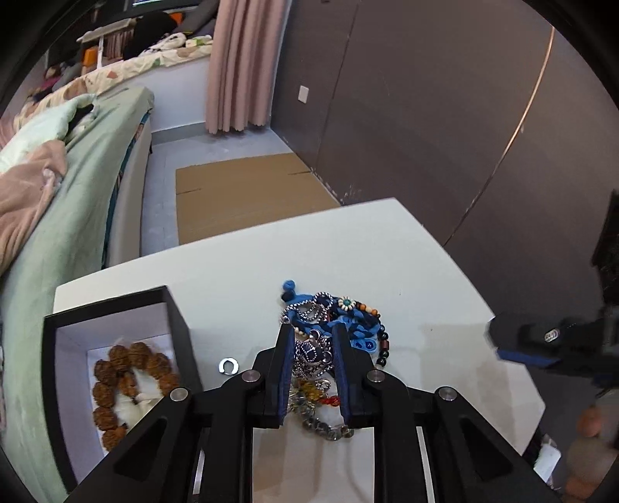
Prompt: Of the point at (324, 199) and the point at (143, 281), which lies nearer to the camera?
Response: The point at (143, 281).

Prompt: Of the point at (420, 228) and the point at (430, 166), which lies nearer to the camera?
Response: The point at (420, 228).

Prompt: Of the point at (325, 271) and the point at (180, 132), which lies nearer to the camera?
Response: The point at (325, 271).

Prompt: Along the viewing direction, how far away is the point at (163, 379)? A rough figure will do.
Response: 5 inches.

